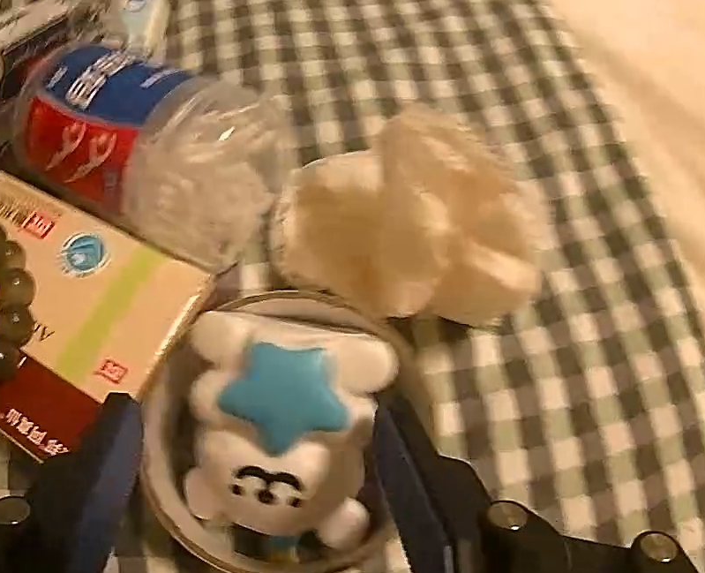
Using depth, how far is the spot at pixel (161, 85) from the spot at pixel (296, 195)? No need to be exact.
About 6 cm.

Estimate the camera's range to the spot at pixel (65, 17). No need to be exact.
About 16 cm.

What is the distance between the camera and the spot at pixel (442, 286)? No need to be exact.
About 16 cm.

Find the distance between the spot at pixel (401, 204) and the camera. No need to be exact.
About 15 cm.

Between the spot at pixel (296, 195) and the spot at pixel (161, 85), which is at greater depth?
The spot at pixel (296, 195).

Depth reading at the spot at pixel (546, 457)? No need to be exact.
About 16 cm.

